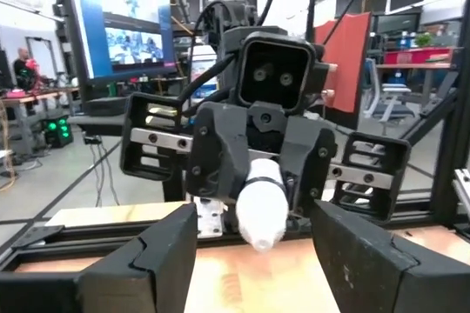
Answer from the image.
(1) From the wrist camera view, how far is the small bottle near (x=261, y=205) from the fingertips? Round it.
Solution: 2 cm
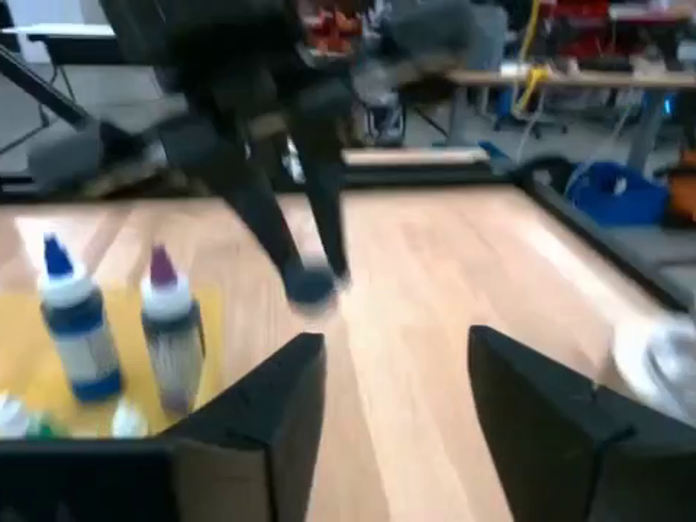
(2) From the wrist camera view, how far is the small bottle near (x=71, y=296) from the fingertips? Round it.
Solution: 25 cm
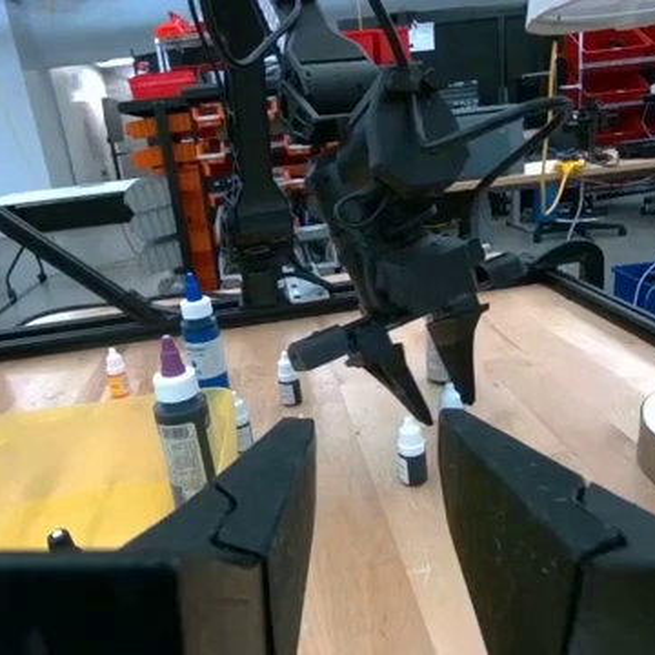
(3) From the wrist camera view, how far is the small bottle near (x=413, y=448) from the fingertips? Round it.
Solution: 29 cm
